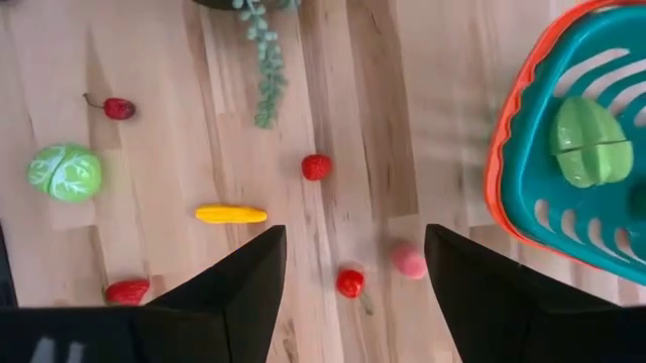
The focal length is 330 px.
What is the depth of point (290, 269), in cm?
31.1
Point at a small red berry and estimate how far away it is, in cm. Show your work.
Pixel: (317, 162)
Edge pixels: (302, 167), (331, 167)
Size in the image = 331 - 302 = 29 px
Physical size ≈ 2.6 cm
Distance from the camera = focal length · physical size / size in the image = 330 · 2.6 / 29 = 29.6 cm
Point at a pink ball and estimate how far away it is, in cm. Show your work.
Pixel: (409, 262)
Edge pixels: (395, 247), (423, 275)
Size in the image = √((423 - 395)² + (275 - 247)²) = 40 px
Physical size ≈ 3.6 cm
Distance from the camera = focal length · physical size / size in the image = 330 · 3.6 / 40 = 29.7 cm
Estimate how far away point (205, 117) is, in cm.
30.0
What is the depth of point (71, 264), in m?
0.316
